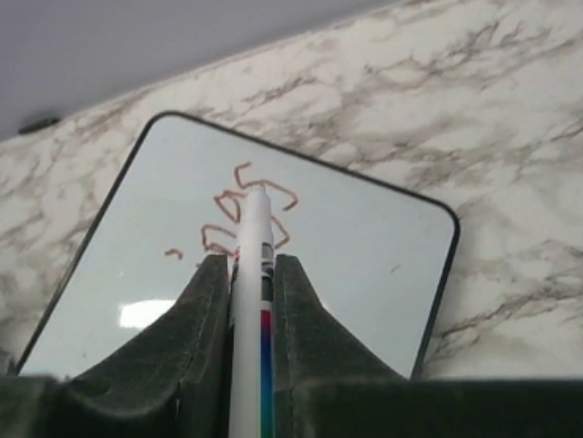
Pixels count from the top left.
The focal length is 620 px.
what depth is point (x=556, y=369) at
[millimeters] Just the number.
478
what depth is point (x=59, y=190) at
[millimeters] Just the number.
860
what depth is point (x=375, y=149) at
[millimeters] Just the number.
647
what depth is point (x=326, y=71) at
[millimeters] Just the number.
731
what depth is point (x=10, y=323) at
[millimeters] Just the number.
781
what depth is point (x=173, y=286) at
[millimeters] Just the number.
519
